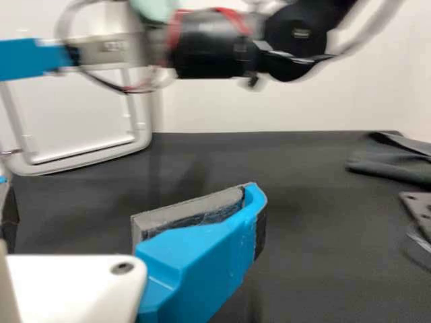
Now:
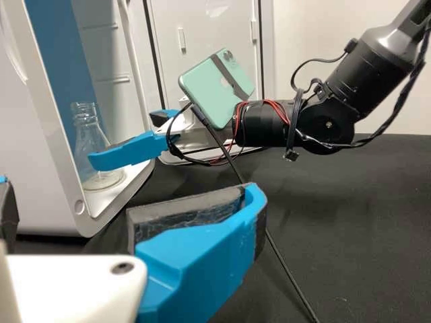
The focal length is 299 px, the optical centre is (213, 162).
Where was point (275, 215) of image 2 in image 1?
[123, 218]
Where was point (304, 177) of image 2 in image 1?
[165, 178]
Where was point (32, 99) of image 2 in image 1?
out of view
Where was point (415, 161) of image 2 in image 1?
[262, 155]
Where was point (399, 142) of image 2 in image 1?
[256, 139]
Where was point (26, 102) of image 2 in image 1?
out of view
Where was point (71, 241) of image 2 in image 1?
out of view
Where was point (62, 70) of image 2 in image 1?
out of view
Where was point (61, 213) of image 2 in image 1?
out of view
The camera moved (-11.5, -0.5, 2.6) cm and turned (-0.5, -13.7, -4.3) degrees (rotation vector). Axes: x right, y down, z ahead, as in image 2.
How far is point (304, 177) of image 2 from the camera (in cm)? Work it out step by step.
Match in image 1: (165, 178)
Lens distortion: small
Corrected for the turn = (165, 178) rotated by (0.5, 13.7, 4.3) degrees = (236, 174)
Disparity in x = 236 - 304 = -68 px
Pixels from centre = 236 - 213 = 23 px
Depth = (focal length * move right - pixels from centre * move ahead) / disparity = (299 * (-11.5) - 23 * 2.6) / (-68) = (-3438.5 - 59.8) / (-68) = -3498.3 / (-68) = 51.4 cm
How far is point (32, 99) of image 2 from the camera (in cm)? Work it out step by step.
Match in image 1: out of view, so can't triangulate
Estimated depth ~ 32.4 cm
